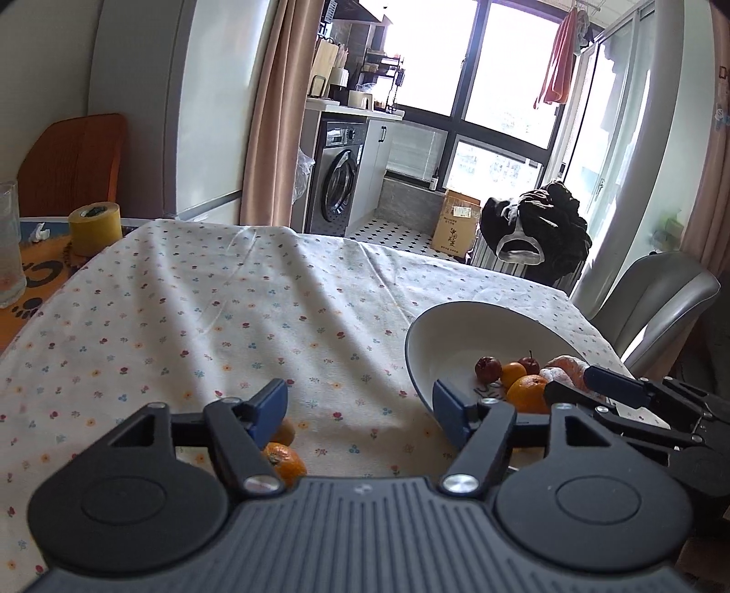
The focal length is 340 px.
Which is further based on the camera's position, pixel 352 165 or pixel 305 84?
pixel 352 165

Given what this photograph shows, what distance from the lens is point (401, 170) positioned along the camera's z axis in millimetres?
2736

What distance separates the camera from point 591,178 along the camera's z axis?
1445 mm

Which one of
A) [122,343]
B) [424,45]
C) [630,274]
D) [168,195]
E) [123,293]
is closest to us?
[122,343]

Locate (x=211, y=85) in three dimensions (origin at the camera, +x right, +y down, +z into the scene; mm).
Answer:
(-423, -622, 746)

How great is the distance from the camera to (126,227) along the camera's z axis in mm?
417

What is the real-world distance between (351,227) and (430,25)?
189.6 centimetres

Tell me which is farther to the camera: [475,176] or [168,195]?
[475,176]

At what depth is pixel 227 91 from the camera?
819 millimetres

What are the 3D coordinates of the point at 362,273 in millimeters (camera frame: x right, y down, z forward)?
(1, -40, 429)

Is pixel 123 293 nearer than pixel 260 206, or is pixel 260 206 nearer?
pixel 123 293

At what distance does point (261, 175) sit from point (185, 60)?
539 mm

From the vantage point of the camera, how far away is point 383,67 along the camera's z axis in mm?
2259

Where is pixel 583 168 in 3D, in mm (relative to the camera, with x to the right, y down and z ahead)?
(1308, -803, 1566)

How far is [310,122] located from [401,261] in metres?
1.233

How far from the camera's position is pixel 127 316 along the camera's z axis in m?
0.268

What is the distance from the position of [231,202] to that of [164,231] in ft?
2.337

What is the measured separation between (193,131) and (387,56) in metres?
2.221

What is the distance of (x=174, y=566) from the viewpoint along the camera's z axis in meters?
0.035

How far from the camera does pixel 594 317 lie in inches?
43.50

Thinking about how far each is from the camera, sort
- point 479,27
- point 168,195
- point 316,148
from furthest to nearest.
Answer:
1. point 479,27
2. point 316,148
3. point 168,195

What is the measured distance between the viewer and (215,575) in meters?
0.035

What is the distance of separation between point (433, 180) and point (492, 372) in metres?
2.614
